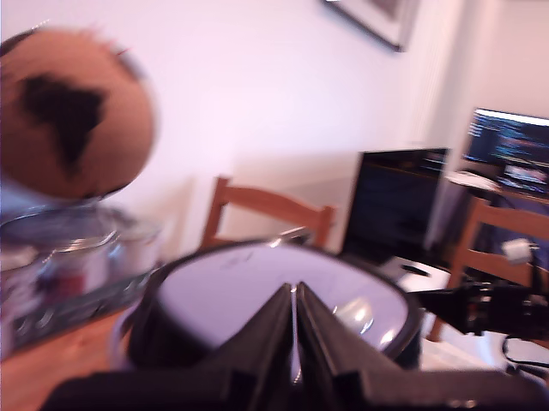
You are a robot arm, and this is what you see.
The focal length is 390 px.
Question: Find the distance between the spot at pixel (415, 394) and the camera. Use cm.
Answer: It's about 5.3 cm away.

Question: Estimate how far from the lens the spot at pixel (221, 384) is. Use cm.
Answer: 5.6 cm.

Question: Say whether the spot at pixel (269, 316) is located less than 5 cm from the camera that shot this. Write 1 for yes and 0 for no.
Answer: 0

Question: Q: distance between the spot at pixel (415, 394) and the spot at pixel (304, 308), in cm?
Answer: 5.8 cm or so.

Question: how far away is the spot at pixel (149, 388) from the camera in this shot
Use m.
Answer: Close to 0.056 m.

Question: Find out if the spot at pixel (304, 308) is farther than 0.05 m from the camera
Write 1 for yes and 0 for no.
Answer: 1

